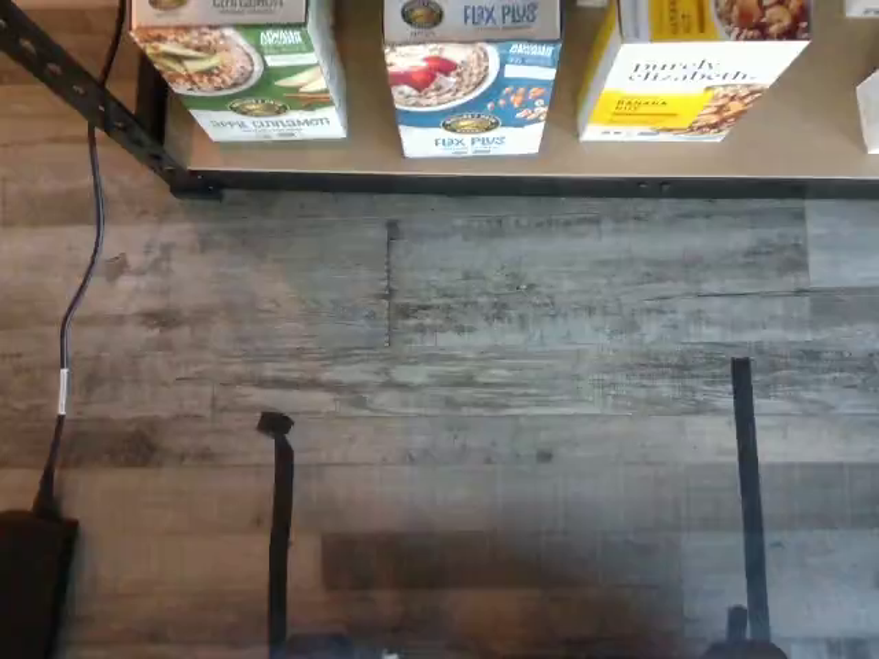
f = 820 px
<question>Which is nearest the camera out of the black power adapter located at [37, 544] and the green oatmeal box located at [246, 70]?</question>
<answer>the green oatmeal box</answer>
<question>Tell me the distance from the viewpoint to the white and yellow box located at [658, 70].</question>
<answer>~617 mm</answer>
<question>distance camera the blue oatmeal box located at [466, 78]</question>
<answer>~628 mm</answer>
